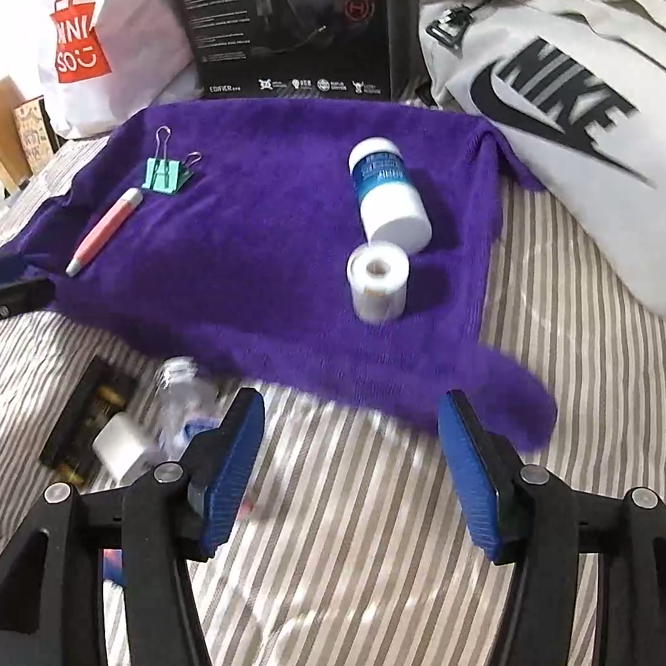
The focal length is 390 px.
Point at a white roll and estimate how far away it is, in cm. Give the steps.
Location: (377, 268)
Edges: (378, 242), (378, 323)
Span in the image = 323 - 242 = 81 px
Actual span ≈ 4.1 cm
Distance from the camera = focal length * actual span / span in the image = 390 * 4.1 / 81 = 19.7 cm
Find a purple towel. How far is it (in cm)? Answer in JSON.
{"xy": [225, 270], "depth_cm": 23.4}
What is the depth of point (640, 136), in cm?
14.6
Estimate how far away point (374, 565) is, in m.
0.142
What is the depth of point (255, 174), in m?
0.284
